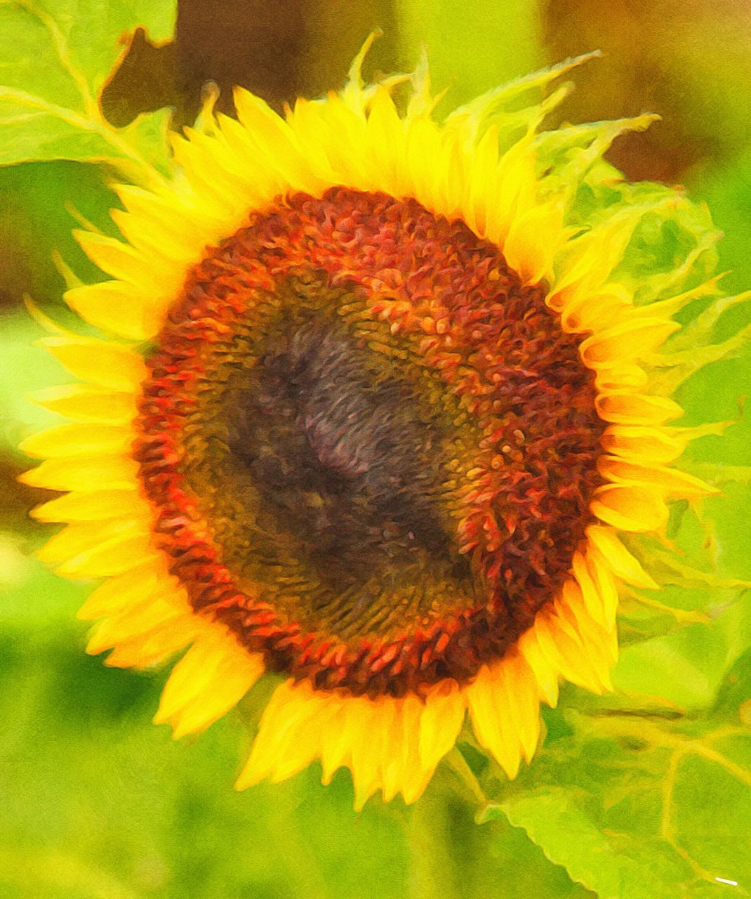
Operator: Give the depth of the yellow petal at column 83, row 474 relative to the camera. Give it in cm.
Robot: 42.2cm
